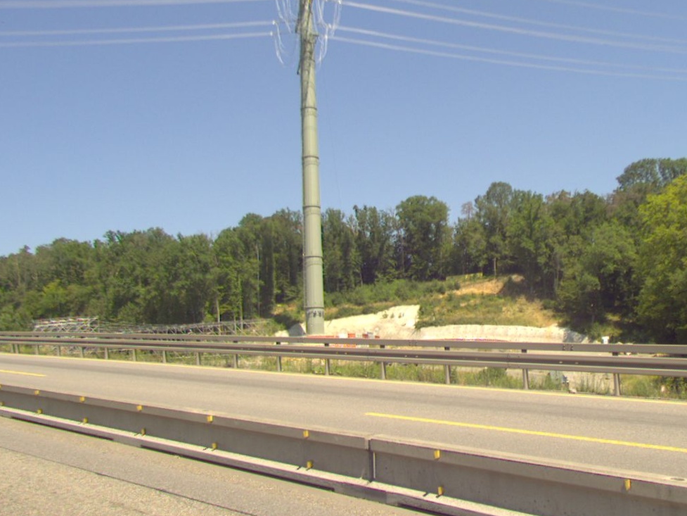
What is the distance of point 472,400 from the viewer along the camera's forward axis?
11.9 metres

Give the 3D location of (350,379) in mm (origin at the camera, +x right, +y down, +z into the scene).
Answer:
(194, 2792, 16479)

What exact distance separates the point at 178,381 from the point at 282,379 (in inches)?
96.9

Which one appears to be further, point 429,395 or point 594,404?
point 429,395

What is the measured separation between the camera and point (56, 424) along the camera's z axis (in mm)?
9778

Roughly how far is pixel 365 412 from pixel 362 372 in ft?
23.0

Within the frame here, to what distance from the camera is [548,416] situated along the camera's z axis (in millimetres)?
9860

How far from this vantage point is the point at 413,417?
10127 mm

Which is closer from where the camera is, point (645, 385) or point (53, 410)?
point (53, 410)

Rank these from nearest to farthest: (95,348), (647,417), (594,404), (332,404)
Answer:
(647,417), (594,404), (332,404), (95,348)

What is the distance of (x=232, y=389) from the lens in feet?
48.7

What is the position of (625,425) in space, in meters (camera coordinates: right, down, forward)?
(3.69, 2.13, 8.74)

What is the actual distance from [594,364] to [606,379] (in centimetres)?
130

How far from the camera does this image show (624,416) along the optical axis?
31.0 ft

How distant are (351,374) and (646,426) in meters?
10.4

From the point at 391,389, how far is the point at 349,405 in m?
2.44

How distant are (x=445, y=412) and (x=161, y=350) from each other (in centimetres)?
1476

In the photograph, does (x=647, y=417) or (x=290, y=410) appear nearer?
(x=647, y=417)

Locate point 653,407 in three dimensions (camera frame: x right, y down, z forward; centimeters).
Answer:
(485, 226, 1042)

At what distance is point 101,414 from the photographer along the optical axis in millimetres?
9127

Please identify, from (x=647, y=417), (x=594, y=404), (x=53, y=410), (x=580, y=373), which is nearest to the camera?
(x=647, y=417)

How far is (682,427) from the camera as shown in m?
8.41

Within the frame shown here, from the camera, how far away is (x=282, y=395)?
13643 millimetres
